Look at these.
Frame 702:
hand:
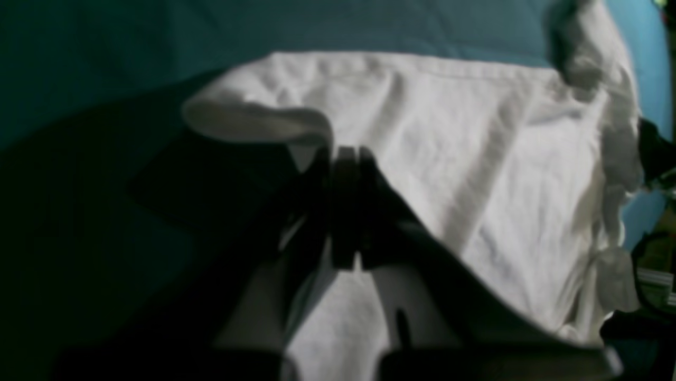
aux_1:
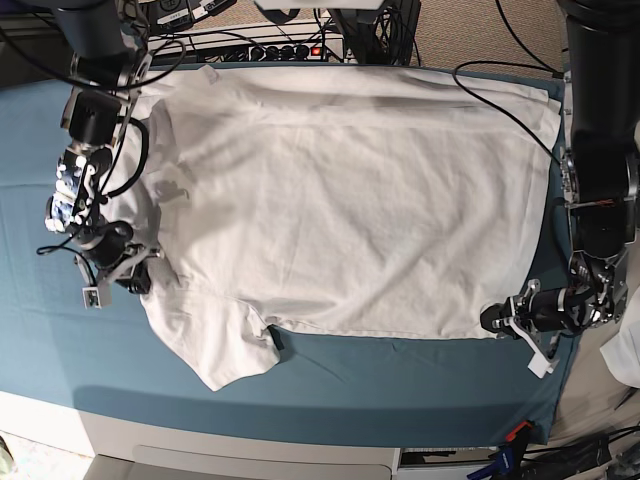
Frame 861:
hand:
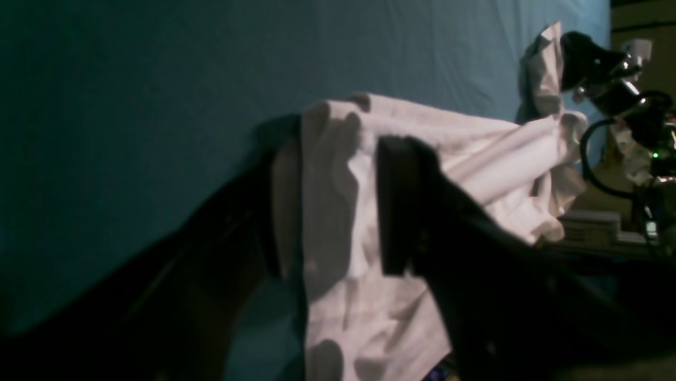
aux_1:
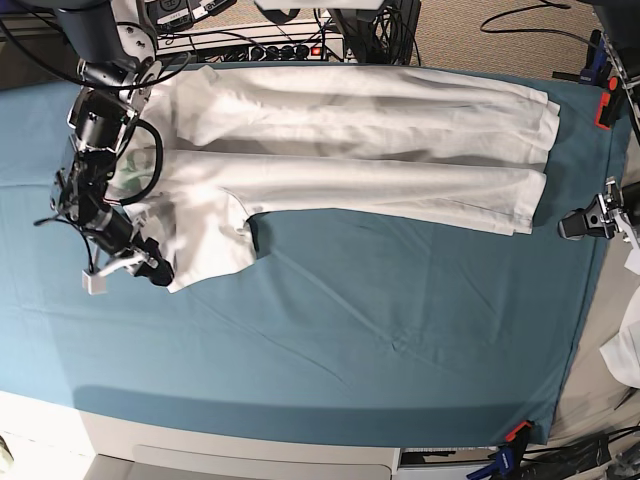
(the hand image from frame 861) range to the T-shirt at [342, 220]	175 millimeters.
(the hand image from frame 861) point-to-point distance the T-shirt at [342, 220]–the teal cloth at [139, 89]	108 millimeters.
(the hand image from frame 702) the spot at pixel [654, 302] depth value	788 millimeters.
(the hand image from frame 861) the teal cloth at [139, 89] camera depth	126 millimeters.
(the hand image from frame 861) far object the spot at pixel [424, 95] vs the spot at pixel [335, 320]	The spot at pixel [424, 95].
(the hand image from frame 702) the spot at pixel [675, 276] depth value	782 millimeters.
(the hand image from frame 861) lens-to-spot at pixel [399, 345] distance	223 millimeters.
